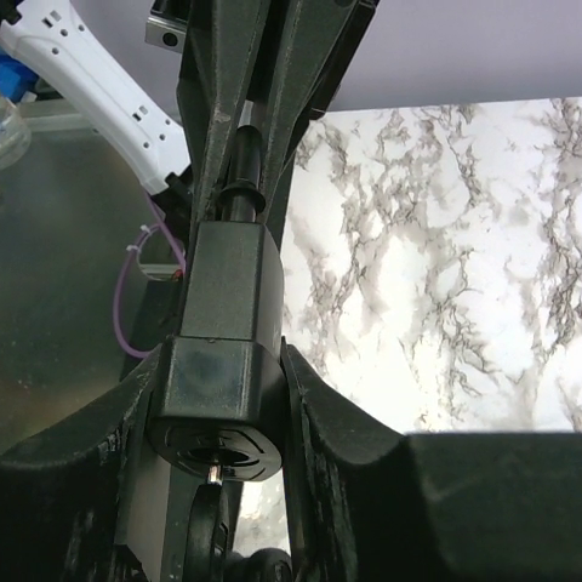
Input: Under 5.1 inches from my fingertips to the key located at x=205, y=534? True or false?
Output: true
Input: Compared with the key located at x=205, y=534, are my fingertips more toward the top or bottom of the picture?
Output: top
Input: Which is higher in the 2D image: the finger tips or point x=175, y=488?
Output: the finger tips
